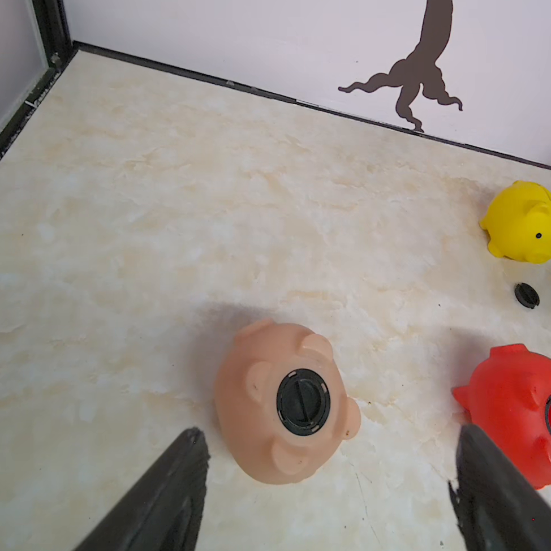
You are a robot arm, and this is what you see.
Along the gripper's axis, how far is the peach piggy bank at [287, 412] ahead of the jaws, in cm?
The fingertips would draw level with the peach piggy bank at [287, 412] after a forward move of 13.1 cm.

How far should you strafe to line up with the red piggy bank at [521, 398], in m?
Lining my fingers up with the red piggy bank at [521, 398] takes a sideways move of 0.177 m right.

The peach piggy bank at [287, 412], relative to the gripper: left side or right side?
The lateral correction needed for the peach piggy bank at [287, 412] is to the left.

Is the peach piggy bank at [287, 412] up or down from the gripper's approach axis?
To aim directly at the peach piggy bank at [287, 412], the end effector must shift, in its own frame, down.

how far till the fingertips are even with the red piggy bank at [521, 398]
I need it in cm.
Along the gripper's pointing direction, the red piggy bank at [521, 398] lies ahead of the fingertips by 18.3 cm.

